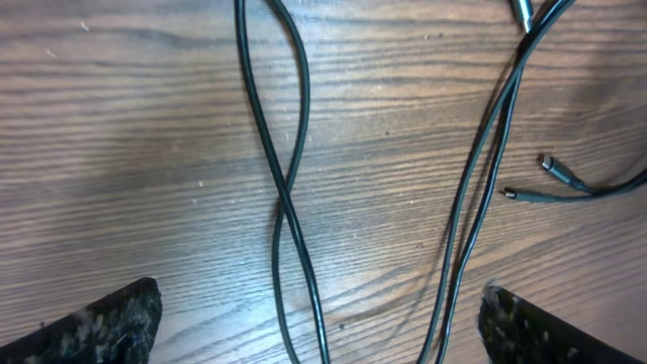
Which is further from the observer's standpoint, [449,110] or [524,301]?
[449,110]

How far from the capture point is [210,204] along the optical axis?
183mm

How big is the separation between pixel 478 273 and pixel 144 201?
23.0cm

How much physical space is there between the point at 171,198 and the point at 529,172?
0.764ft

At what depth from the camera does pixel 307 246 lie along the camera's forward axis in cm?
20.4

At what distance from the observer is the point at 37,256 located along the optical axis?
16.9cm

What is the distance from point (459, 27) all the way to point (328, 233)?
14.3cm

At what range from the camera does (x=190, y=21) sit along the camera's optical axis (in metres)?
0.15

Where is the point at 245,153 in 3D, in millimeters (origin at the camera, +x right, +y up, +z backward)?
(-43, 16, -179)

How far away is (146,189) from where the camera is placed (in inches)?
6.79

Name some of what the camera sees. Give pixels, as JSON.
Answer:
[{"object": "paired strand", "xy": [486, 197]}]

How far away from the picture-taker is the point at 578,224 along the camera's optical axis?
0.837 feet

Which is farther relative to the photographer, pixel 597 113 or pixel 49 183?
pixel 597 113

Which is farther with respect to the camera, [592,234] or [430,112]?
[592,234]

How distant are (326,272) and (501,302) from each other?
139 millimetres

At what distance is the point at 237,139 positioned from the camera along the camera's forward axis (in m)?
0.18

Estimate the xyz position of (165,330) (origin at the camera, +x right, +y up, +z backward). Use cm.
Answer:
(-9.7, -9.0, -19.8)

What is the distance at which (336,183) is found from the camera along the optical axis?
0.20 meters
